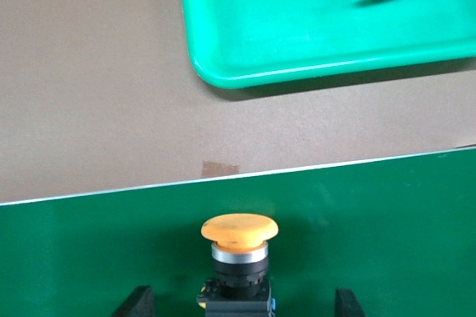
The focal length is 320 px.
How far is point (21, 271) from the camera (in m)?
0.187
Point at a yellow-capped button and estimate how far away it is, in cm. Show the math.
Pixel: (242, 233)
Opposite edges: (201, 233), (277, 233)
Size in the image = 277 - 201 = 76 px
Real size ≈ 3.8 cm
Distance = focal length × real size / size in the image = 320 × 3.8 / 76 = 16.0 cm
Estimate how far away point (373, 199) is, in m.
0.184
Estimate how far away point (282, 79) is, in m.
0.230
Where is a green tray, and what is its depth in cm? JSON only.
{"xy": [258, 31], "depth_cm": 25.2}
